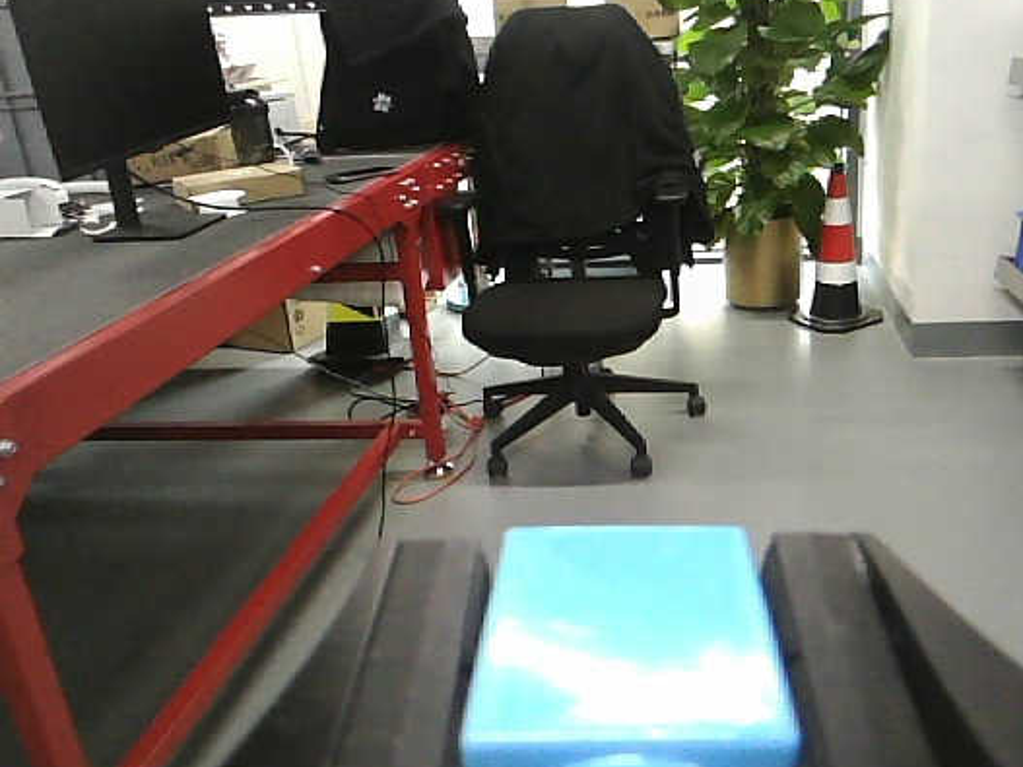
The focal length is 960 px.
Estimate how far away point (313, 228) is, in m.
1.746
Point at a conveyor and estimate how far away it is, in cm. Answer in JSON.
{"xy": [98, 290], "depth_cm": 141.7}
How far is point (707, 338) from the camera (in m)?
3.106
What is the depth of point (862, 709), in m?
0.082
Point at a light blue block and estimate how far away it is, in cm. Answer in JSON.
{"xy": [631, 657], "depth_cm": 8.6}
